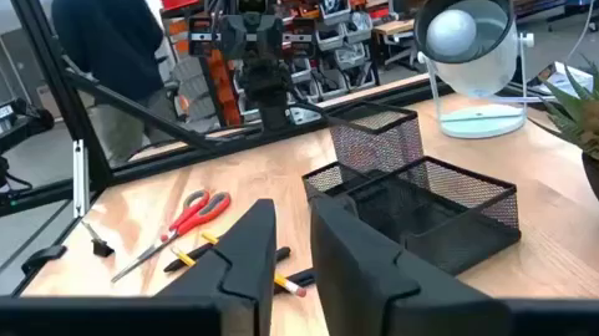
Right or left: which way to slide the gripper toward the pencil at (292, 288)? Right.
Tell me whether the jaws would still fall short of the pencil at (292, 288) once pushed 10cm along their axis. Return a boolean. True
